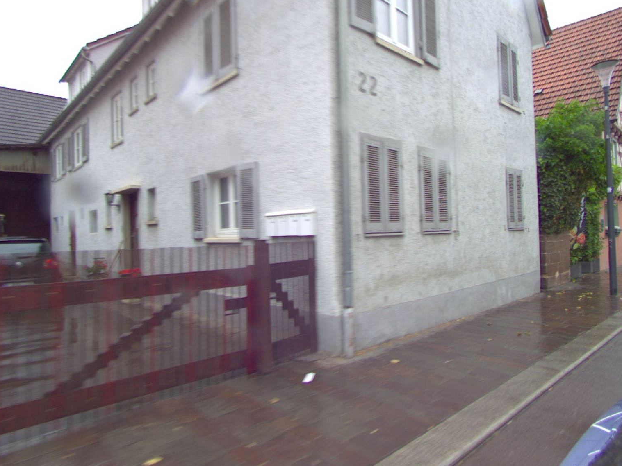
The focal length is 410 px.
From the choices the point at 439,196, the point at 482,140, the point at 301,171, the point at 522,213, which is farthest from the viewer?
the point at 522,213

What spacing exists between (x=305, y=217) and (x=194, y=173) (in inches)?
124

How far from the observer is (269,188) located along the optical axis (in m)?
5.66

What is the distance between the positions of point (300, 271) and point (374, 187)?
147cm

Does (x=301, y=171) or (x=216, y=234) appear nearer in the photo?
(x=301, y=171)

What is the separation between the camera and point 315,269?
195 inches

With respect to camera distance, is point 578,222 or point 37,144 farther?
point 37,144

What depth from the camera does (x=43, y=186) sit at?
19539 mm

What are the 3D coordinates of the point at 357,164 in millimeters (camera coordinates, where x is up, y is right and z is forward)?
(813, 564, 5064)

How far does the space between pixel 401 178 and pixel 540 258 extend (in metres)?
5.74

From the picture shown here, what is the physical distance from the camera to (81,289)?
35.5ft

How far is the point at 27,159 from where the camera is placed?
1635 cm

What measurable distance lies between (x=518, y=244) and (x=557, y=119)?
3728 millimetres

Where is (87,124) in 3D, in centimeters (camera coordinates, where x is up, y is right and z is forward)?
(334, -715, 1241)

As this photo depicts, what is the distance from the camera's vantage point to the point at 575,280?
11.9 metres

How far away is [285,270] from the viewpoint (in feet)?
15.0

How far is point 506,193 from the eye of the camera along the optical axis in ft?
27.4

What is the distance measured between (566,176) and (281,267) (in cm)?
869

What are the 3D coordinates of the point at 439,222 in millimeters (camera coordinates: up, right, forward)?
(160, 1961, 6426)

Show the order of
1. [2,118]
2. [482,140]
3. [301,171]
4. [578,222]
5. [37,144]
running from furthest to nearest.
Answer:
[2,118] → [37,144] → [578,222] → [482,140] → [301,171]

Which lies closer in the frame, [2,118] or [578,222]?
[578,222]

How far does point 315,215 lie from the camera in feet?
16.3

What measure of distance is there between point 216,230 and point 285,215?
87.3 inches
